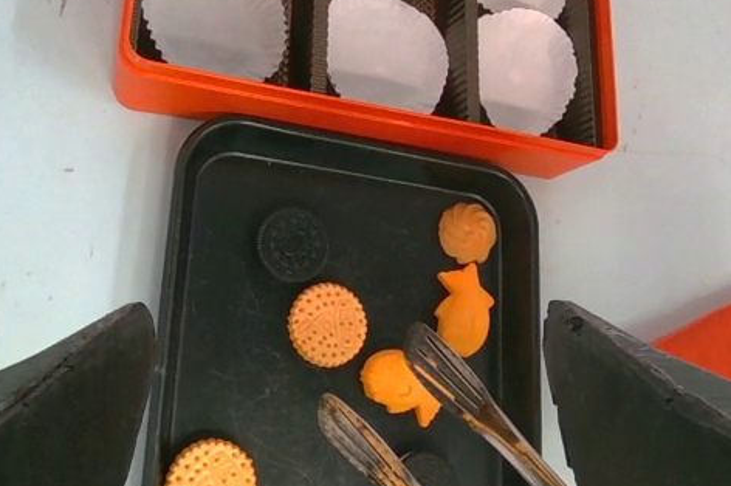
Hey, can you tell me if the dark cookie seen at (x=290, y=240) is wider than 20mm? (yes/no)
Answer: Yes.
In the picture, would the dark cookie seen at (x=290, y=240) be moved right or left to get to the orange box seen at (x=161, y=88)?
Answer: left
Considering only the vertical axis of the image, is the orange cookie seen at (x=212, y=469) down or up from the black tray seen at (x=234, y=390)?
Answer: down
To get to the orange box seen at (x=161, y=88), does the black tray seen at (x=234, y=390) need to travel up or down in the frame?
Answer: up
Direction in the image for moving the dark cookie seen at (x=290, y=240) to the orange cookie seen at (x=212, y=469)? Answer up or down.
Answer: down
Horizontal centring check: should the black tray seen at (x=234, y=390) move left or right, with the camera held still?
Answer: right
